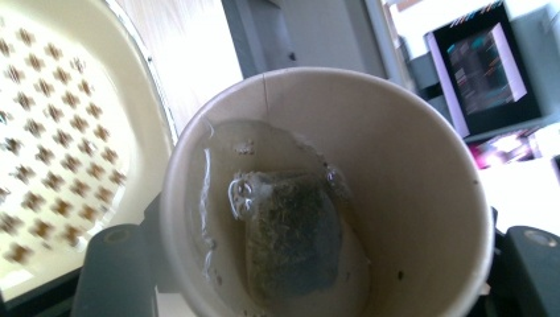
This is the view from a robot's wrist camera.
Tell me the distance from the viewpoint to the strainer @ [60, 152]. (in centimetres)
13.5 centimetres.
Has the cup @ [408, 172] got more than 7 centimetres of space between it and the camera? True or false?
True.
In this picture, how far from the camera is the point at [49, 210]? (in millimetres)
126 millimetres.
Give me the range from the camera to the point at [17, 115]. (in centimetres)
12.6 centimetres.
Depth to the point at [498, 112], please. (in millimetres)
1980 millimetres.
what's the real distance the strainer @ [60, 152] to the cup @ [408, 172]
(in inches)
6.0 inches.
